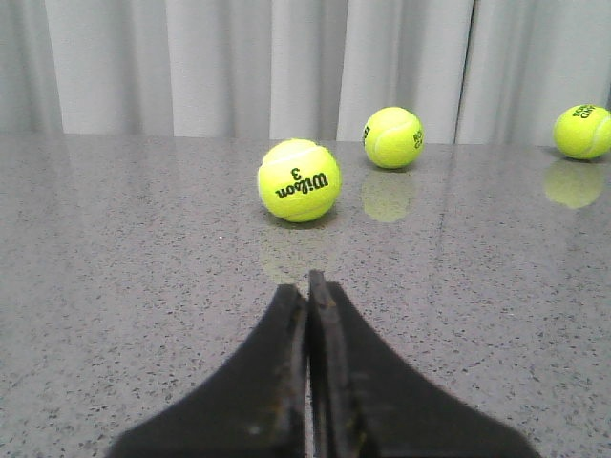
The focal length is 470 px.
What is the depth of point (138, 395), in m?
0.22
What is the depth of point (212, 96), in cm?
66.2
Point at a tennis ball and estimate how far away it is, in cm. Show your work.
Pixel: (298, 176)
Endpoints: (258, 180), (341, 180)
Apparent size = 341 − 258 = 83 px
True size ≈ 6.9 cm
Distance from the camera = focal length × true size ÷ apparent size = 470 × 6.9 ÷ 83 = 39.1 cm
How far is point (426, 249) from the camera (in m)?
0.36
